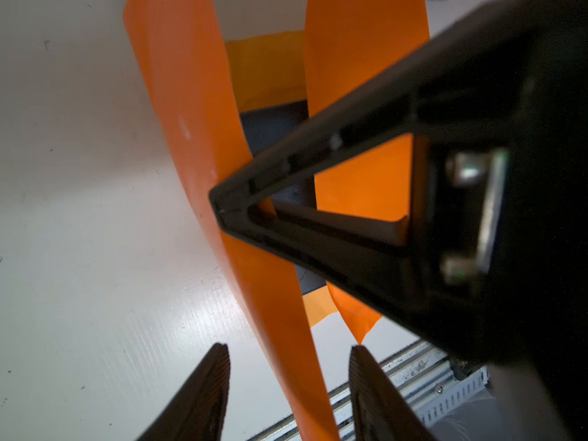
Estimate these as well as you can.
Guess how far the point at [94, 382] is from the lens. Give it in cm. That's 22.1 centimetres.
Tell me how far into the scene the point at [170, 424] sits, measured from the camera. Give it in cm. Estimated at 5.9 centimetres.
Taking depth into account, what's the distance between the point at [170, 424] and the point at [42, 81], in cm? Best guess: 25.2 centimetres.
What's the distance to the point at [25, 221] from the camera position, in cm? It's 19.2 centimetres away.
How long would a straight line from the point at [94, 382] to the point at [57, 410] be, in cm? Just about 3.6 centimetres.
What's the depth to the point at [53, 300], in cm? It's 20.4 centimetres away.
